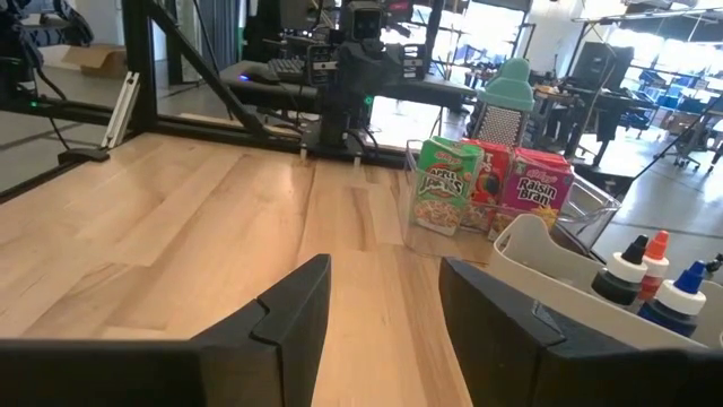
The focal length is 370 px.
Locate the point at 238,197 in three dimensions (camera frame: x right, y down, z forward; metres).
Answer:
(-0.167, -0.011, 0.512)

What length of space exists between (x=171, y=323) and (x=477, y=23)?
13.278ft

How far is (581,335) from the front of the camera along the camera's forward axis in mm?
61

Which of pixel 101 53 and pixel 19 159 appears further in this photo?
pixel 101 53

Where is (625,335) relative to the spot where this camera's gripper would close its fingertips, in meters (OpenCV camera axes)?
(0.189, 0.079, 0.163)

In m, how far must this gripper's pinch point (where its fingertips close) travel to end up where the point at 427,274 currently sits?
0.319

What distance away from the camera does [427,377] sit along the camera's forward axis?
0.285 m

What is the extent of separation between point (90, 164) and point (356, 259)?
41.5 cm

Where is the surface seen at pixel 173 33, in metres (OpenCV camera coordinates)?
(-0.322, -0.298, 0.632)

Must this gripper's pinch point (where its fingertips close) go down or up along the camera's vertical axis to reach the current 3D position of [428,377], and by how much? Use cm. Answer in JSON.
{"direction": "down", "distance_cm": 11.5}

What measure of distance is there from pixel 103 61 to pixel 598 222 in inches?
181.76

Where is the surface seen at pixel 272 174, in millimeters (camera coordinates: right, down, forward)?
(-142, -51, 607)

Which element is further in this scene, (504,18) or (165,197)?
(504,18)

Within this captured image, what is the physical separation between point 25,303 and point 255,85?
85.5cm

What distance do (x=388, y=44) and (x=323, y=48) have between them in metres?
0.095

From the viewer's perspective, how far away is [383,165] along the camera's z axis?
0.748 meters

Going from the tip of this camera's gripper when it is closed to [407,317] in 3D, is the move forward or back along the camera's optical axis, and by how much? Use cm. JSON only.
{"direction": "forward", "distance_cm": 23.5}

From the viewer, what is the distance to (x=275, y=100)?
1.039 metres

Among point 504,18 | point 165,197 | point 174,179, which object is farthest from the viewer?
point 504,18

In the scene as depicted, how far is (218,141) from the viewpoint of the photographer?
709 mm

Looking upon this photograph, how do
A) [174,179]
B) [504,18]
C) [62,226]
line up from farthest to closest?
[504,18], [174,179], [62,226]

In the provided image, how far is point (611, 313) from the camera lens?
273 mm

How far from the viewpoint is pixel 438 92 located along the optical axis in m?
1.105

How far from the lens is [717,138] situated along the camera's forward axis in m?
4.050

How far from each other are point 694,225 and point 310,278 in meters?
4.204

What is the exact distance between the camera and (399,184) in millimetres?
662

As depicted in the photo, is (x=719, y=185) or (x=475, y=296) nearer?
(x=475, y=296)
